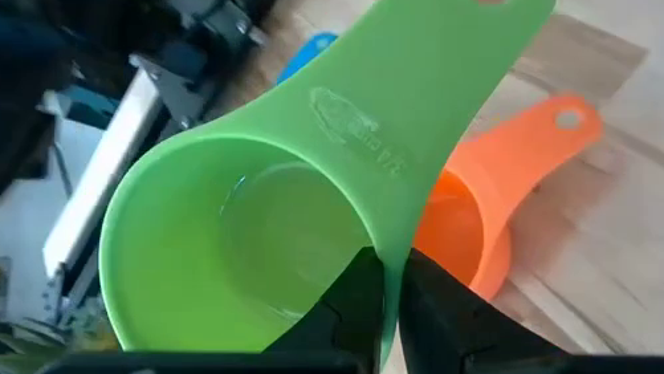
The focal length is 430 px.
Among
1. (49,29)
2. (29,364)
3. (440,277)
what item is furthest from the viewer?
(29,364)

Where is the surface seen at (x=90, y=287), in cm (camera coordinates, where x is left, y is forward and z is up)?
(27.7, 50.3, -11.5)

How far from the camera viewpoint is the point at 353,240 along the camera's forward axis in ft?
0.42

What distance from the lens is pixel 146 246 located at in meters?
0.12

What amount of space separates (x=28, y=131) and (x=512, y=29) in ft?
0.70

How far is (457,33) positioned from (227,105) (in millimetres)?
342

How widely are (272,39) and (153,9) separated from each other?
104 millimetres

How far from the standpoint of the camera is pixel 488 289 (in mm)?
214

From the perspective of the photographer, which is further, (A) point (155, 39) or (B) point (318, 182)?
(A) point (155, 39)

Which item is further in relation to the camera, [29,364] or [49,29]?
[29,364]

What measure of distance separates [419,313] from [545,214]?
0.561 feet

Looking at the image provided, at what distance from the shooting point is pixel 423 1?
124mm

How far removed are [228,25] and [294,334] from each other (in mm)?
398

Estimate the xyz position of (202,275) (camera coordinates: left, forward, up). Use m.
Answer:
(0.039, 0.132, -0.027)

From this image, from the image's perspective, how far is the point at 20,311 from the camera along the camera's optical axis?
3.02 metres

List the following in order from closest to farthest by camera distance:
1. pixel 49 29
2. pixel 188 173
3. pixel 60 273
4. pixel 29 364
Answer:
pixel 188 173 < pixel 49 29 < pixel 29 364 < pixel 60 273

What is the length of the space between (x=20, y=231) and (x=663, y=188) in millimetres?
4092

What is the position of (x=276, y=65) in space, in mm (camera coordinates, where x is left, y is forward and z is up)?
(50, 396, 111)

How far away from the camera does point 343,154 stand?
100mm

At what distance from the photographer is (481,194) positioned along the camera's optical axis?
7.36 inches

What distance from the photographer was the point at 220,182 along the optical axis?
131 millimetres

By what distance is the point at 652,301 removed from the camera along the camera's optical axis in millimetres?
182

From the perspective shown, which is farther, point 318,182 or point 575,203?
point 575,203
